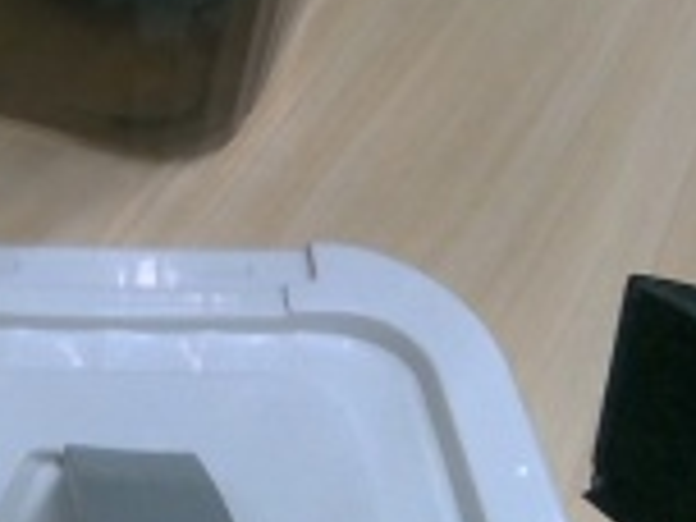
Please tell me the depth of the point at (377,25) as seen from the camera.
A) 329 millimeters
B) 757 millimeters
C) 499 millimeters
A) 329 millimeters
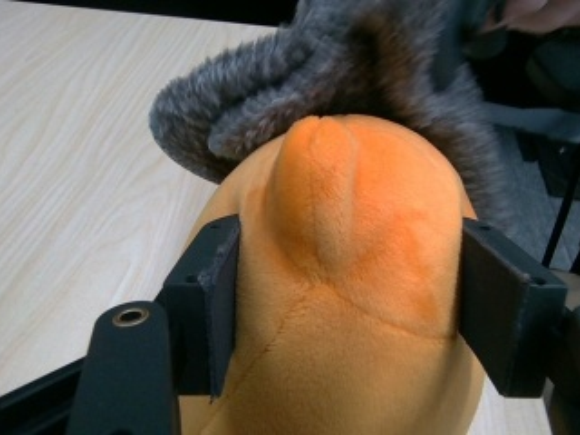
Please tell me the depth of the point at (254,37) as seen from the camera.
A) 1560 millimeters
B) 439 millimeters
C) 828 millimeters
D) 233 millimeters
B) 439 millimeters
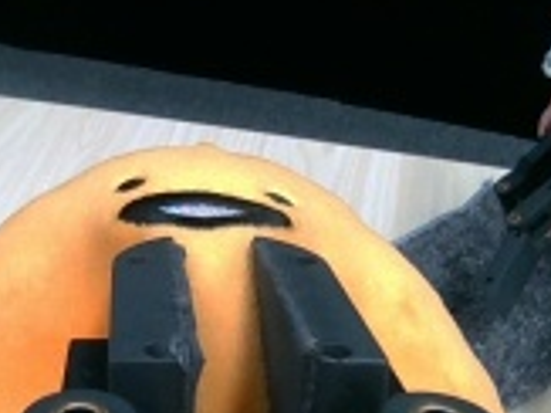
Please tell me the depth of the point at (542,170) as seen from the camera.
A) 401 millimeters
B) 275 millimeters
A) 401 millimeters
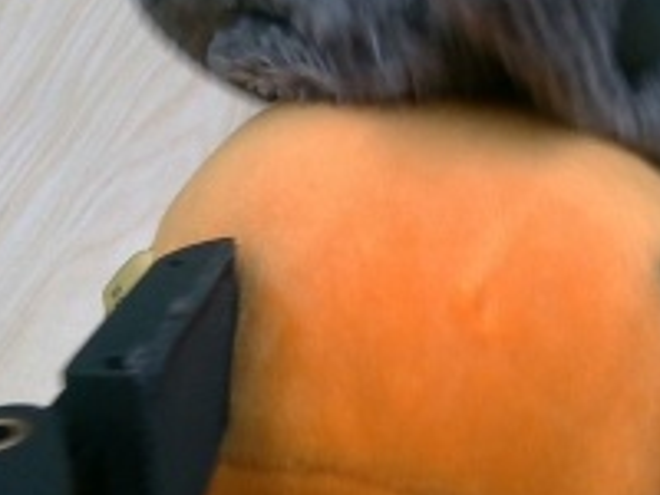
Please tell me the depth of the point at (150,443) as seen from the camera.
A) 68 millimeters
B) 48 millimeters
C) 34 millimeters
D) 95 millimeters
A) 68 millimeters
